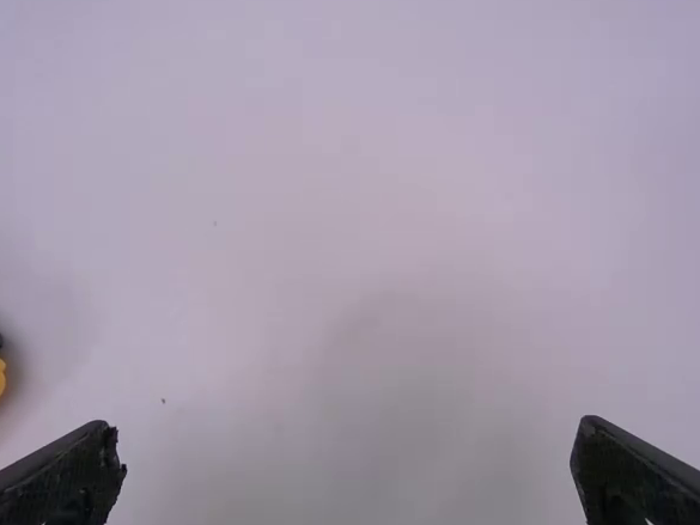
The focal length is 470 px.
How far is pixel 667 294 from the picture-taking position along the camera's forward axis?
0.601 ft

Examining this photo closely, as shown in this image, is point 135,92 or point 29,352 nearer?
point 29,352

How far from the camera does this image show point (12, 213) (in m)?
0.163

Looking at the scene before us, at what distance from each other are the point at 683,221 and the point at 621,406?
8.3cm

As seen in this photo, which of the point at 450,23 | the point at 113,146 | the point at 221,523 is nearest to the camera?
the point at 221,523

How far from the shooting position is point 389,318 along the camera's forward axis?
0.549ft

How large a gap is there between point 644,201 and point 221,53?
18.4 centimetres

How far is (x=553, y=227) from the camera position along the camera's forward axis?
0.610 feet

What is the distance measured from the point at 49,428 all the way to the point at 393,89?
0.578 ft

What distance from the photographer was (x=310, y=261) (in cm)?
17.0

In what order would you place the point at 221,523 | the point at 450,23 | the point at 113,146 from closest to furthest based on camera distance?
the point at 221,523
the point at 113,146
the point at 450,23

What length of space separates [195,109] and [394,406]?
0.134m

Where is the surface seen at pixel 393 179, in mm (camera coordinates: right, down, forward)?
(17, -32, 184)

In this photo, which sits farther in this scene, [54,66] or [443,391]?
[54,66]

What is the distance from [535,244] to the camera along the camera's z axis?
18.3cm

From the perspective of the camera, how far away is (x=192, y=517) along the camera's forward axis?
141 mm

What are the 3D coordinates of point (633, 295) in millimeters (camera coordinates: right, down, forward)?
(110, 13, 181)

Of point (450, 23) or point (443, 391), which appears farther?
point (450, 23)

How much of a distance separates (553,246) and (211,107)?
0.144m

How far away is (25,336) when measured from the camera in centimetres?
15.1

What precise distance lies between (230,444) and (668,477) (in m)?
0.121

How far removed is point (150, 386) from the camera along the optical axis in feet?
0.496

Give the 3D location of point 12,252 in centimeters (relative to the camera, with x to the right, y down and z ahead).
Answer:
(-11.7, -0.3, 15.9)
